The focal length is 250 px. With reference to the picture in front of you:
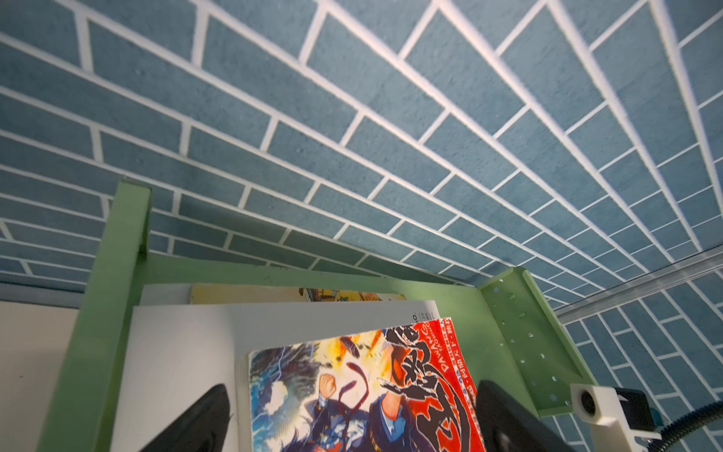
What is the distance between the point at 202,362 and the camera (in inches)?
5.52

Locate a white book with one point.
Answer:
(183, 353)

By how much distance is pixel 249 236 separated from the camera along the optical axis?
329 millimetres

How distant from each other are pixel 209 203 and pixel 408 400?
0.266m

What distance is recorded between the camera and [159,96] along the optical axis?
0.193 meters

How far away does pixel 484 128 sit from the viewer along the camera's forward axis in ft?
0.803

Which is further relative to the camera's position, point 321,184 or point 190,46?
point 321,184

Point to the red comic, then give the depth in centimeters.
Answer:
(353, 400), 16.4 centimeters

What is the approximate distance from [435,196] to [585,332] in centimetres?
67.1

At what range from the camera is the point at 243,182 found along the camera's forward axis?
262 mm

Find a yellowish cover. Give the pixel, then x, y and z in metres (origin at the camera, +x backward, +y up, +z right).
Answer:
[273, 292], at (-0.218, -0.037, -0.067)

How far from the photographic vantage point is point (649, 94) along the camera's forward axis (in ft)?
0.768

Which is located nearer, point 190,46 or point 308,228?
point 190,46

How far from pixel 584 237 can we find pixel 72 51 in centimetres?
63.2

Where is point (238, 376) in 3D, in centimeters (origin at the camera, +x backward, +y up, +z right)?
(-14.1, -6.7, -6.3)

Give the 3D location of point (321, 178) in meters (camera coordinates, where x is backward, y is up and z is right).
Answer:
(-0.271, 0.068, -0.033)

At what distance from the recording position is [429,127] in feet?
0.784

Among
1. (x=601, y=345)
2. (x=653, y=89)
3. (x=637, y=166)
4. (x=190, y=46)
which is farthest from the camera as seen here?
(x=601, y=345)

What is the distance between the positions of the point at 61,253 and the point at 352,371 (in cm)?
40.6

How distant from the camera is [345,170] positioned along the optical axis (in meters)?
0.265
